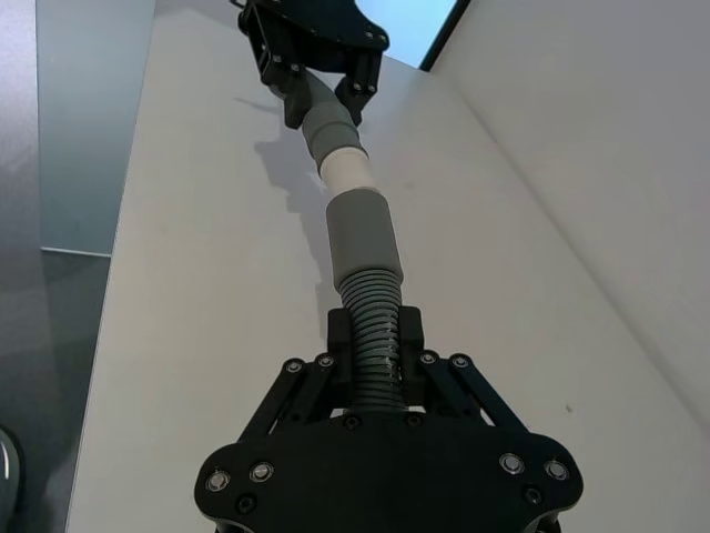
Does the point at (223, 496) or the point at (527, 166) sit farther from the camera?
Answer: The point at (527, 166).
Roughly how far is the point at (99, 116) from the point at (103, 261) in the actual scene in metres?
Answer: 0.609 m.
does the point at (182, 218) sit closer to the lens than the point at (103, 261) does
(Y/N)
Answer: Y.
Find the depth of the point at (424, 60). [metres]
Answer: 0.951 m.
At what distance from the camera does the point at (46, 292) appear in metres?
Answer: 1.404 m.
